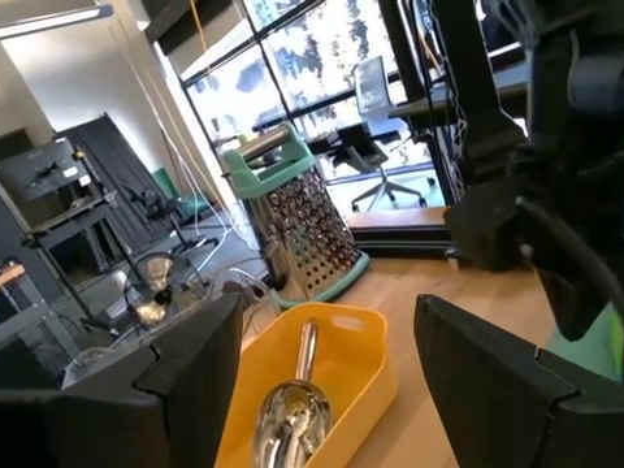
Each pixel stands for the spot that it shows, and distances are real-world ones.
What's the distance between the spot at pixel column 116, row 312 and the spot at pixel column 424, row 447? Roughly 335.9 cm.
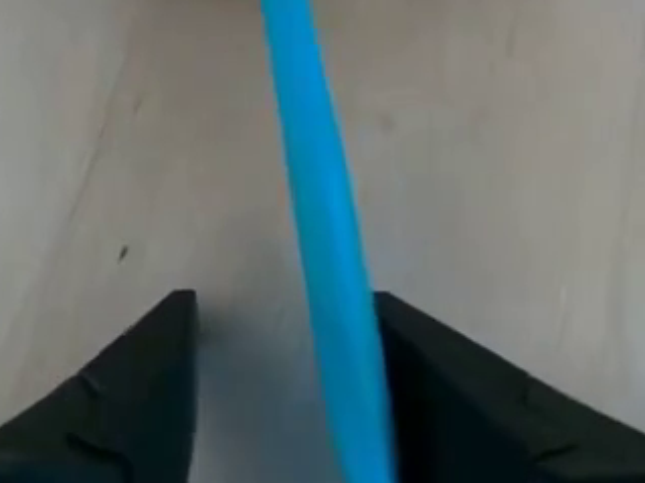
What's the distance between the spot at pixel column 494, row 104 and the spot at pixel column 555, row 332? Roughly 3.8 cm.
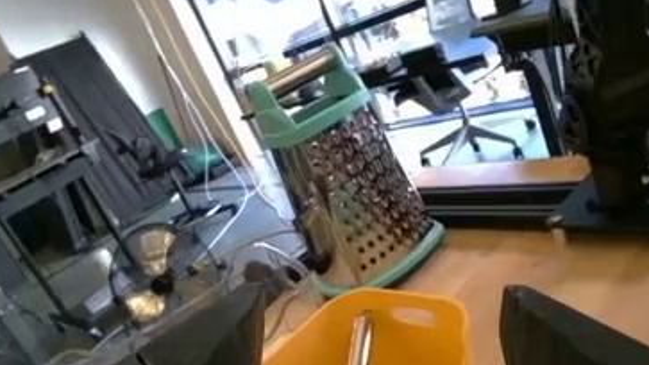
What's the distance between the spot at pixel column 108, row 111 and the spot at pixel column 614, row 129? Roughly 417.2 cm.
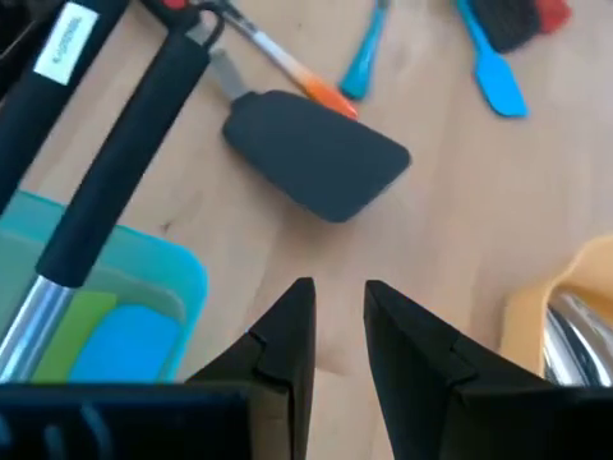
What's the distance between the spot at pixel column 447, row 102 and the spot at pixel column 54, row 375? Roughly 33.0 cm.
